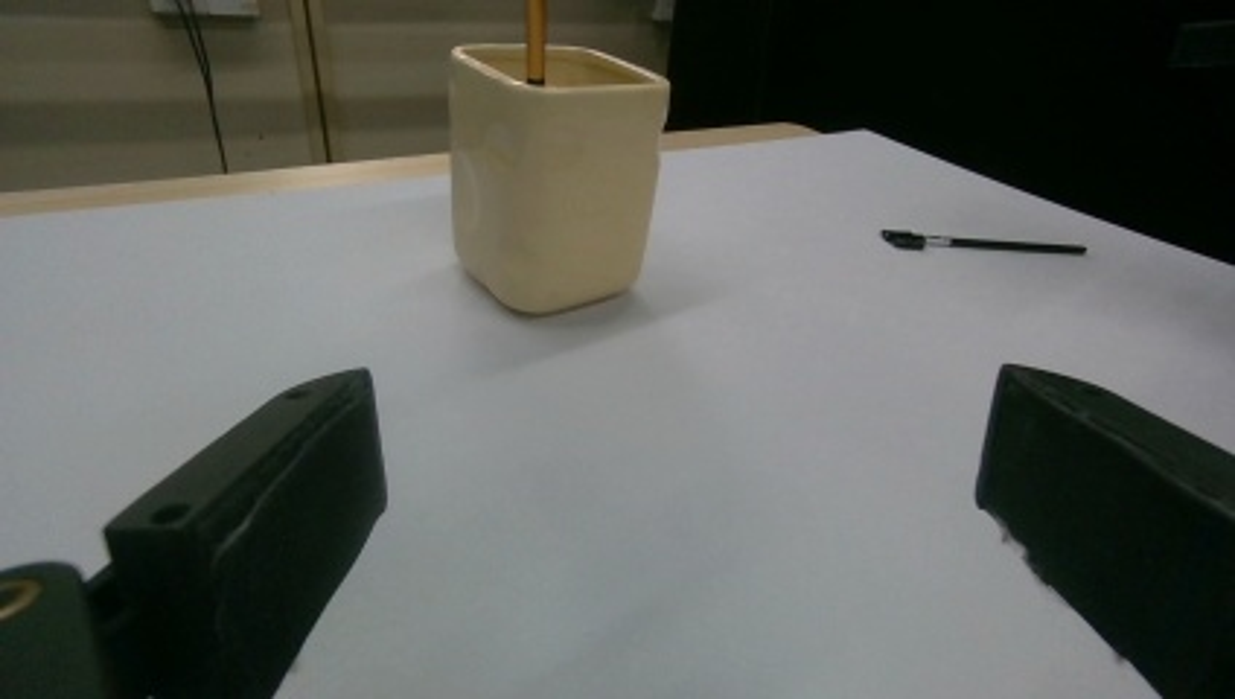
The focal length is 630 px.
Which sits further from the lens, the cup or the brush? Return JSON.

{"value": "brush"}

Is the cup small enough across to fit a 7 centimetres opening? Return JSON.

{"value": false}

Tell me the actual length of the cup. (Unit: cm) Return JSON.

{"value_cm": 13.8}

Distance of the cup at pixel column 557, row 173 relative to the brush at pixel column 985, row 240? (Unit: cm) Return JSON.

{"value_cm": 35.3}

